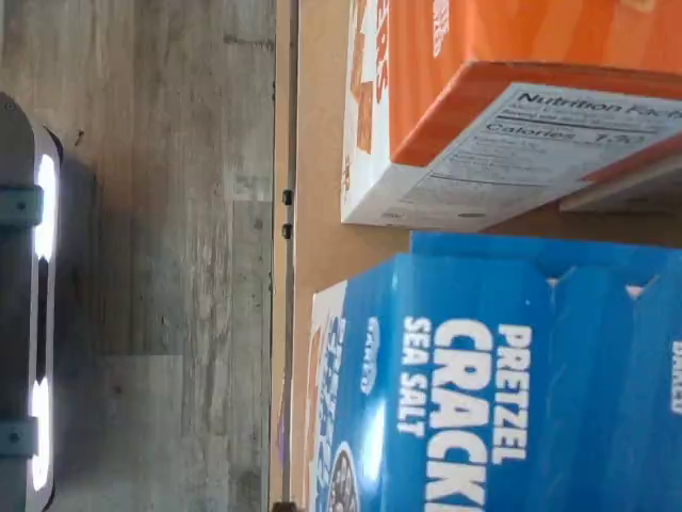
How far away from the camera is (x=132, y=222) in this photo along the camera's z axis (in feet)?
3.31

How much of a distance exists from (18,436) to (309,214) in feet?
1.56

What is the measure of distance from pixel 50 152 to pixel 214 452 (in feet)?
1.66

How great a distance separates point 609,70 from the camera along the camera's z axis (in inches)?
4.98

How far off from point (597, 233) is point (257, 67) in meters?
0.83

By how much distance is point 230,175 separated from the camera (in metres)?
1.04

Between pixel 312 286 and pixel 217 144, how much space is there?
768 mm

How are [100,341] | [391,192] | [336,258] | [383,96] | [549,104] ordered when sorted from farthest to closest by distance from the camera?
[100,341] > [336,258] > [391,192] > [383,96] > [549,104]

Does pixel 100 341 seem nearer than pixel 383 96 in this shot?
No

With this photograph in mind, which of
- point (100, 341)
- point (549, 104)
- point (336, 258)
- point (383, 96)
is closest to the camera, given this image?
point (549, 104)

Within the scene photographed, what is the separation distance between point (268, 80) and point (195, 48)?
0.12 m

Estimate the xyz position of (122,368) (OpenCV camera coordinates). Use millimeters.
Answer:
(-349, 154, 990)

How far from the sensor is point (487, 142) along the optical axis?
0.17 metres

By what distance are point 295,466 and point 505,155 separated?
0.644 ft

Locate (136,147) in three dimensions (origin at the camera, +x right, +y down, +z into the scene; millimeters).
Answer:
(-337, -189, 1020)

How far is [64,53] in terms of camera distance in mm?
1017

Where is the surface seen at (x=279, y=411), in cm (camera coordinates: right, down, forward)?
(-10.2, 20.7, 92.8)

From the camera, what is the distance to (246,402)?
1.01 metres

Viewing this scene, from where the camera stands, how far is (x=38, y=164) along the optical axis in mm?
689

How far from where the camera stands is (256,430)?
1.01 metres

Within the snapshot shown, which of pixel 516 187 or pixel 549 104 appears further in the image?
pixel 516 187

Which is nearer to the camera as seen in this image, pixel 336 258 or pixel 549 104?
pixel 549 104

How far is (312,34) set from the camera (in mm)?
337
